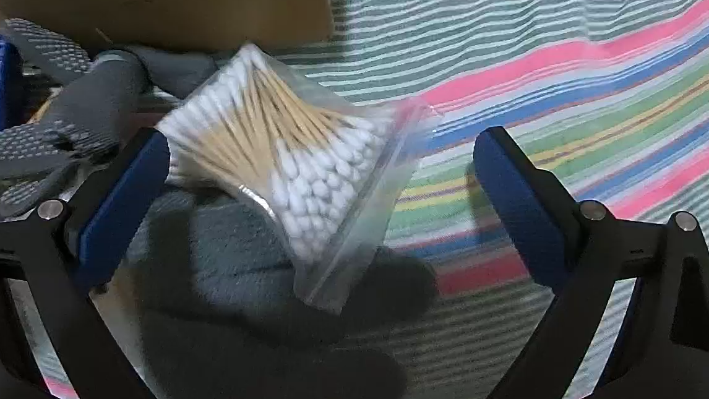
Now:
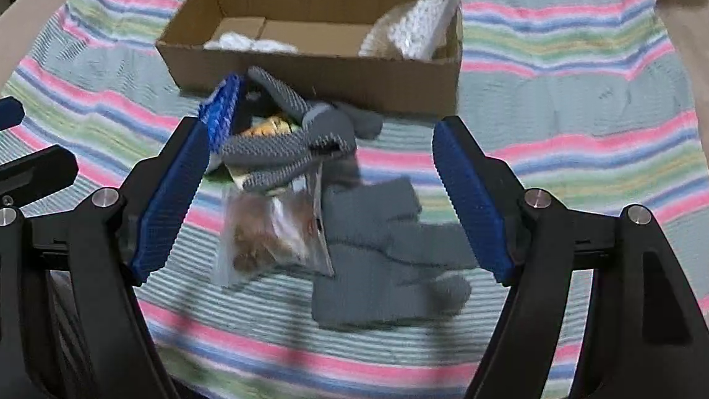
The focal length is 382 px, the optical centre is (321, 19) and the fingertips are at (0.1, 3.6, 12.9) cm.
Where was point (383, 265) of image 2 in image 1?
[243, 349]
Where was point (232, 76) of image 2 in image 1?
out of view
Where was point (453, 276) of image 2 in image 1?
[360, 349]
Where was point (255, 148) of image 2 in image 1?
[10, 151]
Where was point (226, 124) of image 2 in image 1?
out of view
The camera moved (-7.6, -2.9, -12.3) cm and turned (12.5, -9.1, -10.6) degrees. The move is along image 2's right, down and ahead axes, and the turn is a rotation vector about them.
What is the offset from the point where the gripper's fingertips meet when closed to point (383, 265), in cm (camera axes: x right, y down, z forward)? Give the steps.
Same point in image 1: (243, 349)
Lens distortion: too large to triangulate
Depth ≈ 19.2 cm
Right of the camera ≈ 3.7 cm
Down from the camera ≈ 14.7 cm
Offset = (right, down, depth) - fingertips = (3.7, 14.7, 19.2) - (0.1, 3.6, 12.9) = (3.6, 11.1, 6.3) cm
If I closed now, would that point be between the fingertips? no
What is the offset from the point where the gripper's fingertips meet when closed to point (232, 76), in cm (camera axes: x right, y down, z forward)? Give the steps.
Same point in image 1: out of view, so can't triangulate
Depth ≈ 29.9 cm
Right of the camera = (x - centre x) * depth / focal length = (232 - 321) * 29.9 / 382 = -7.0 cm
Down from the camera = (y - centre y) * depth / focal length = (76 - 19) * 29.9 / 382 = 4.5 cm
Offset = (right, down, depth) - fingertips = (-7.0, 4.5, 29.9) - (0.1, 3.6, 12.9) = (-7.1, 0.9, 17.0) cm
If I closed now, would that point be between the fingertips? no
